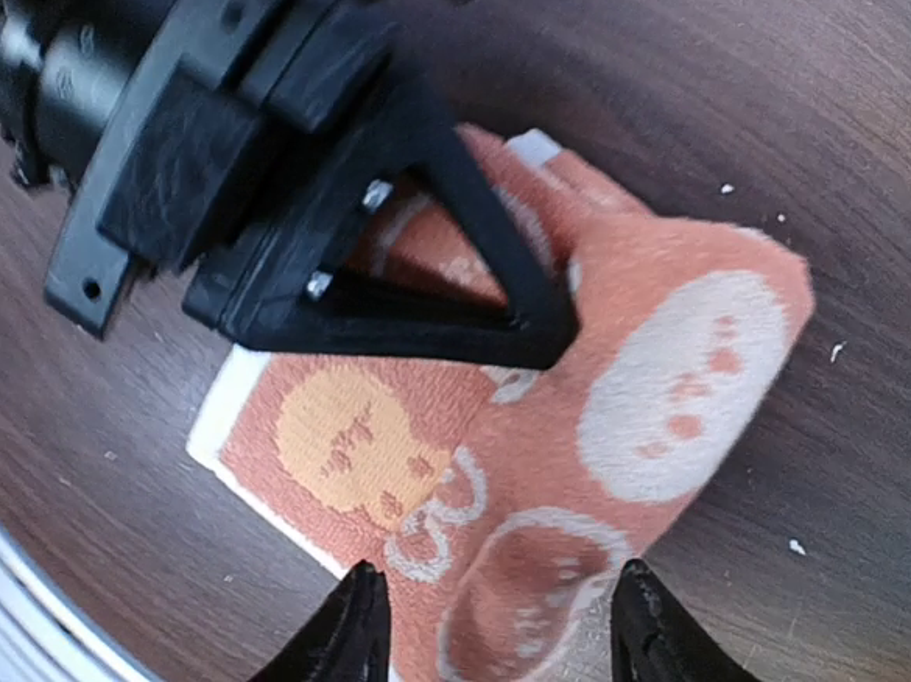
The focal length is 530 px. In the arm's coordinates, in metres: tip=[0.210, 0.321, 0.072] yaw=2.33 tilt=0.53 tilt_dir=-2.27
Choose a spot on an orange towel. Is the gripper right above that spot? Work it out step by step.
Orange towel: at (502, 491)
Spot straight below the gripper: (502, 565)
Gap right in the picture ≈ -0.001 m
Gap up in the picture ≈ 0.015 m
Picture right, in the arm's axes = (cos(yaw), sin(yaw)) = (cos(2.33), sin(2.33)) = (-0.688, 0.725)
Picture up, in the arm's axes = (-sin(yaw), cos(yaw)) = (-0.725, -0.688)
Move = gap right · picture right + gap up · picture up = -0.001 · (-0.688, 0.725) + 0.015 · (-0.725, -0.688) = (-0.010, -0.011) m
Goal = tip + move = (0.210, 0.321) + (-0.010, -0.011) = (0.200, 0.310) m
Distance to move = √((-0.010)² + (-0.011)²) = 0.015 m
Lined up (within 0.02 m)? 0.015 < 0.02, so yes
